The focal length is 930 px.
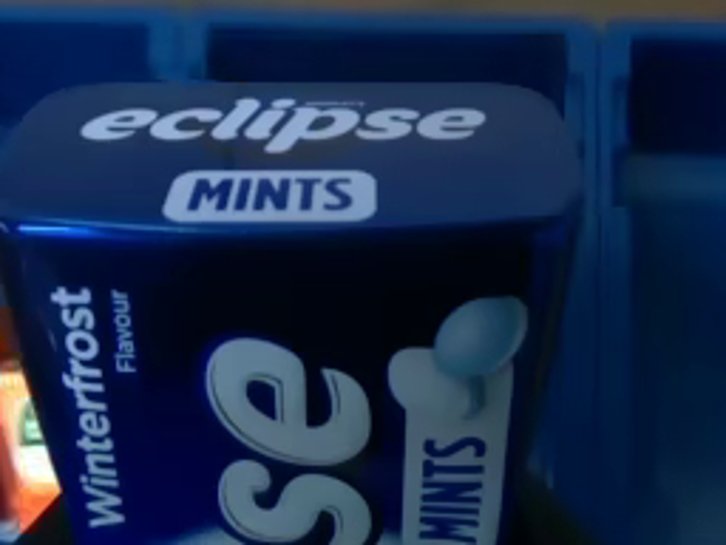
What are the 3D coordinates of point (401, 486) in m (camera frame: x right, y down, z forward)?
(0.003, 0.015, 0.068)

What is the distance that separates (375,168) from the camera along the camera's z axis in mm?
64

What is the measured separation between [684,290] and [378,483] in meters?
0.230

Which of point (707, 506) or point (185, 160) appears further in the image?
point (707, 506)

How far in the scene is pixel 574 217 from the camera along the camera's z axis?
62 millimetres

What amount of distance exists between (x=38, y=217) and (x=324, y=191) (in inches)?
0.74

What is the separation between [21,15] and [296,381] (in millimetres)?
194

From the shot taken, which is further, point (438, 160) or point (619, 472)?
point (619, 472)

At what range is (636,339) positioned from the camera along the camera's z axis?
0.908ft

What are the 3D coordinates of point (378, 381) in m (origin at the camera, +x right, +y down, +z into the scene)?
(0.001, 0.007, 0.064)

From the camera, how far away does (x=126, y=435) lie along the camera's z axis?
0.215ft

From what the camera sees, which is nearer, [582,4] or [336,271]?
[336,271]

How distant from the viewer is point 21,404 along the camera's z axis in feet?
0.831

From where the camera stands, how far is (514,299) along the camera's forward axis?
0.061 metres

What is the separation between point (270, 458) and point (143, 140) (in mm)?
25

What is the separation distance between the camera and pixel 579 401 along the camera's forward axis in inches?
7.89

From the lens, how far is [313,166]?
0.211 ft
